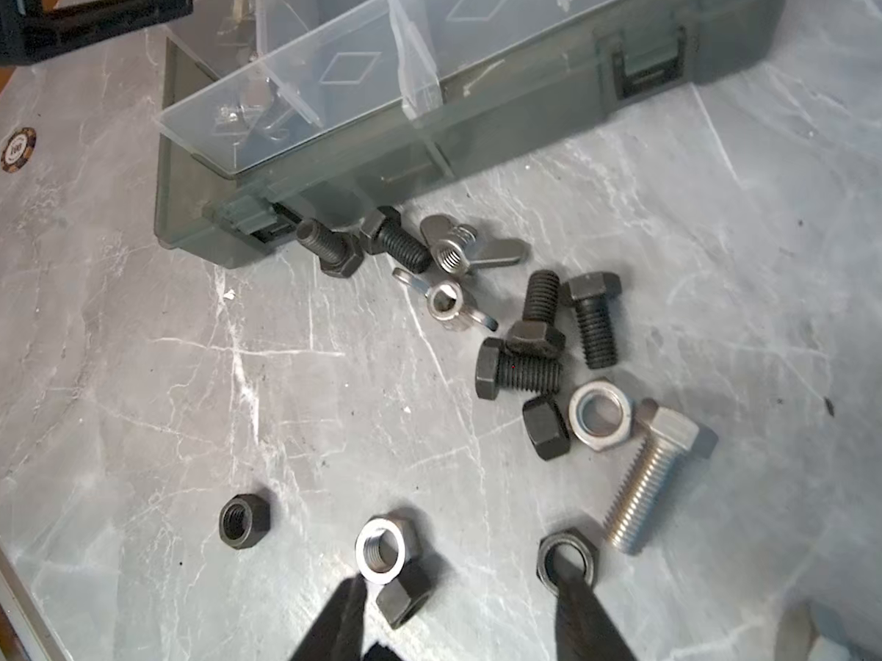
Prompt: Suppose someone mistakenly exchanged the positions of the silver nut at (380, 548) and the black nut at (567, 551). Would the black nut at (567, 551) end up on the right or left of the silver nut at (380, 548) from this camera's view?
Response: left

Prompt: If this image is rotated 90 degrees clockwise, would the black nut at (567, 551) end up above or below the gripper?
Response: below

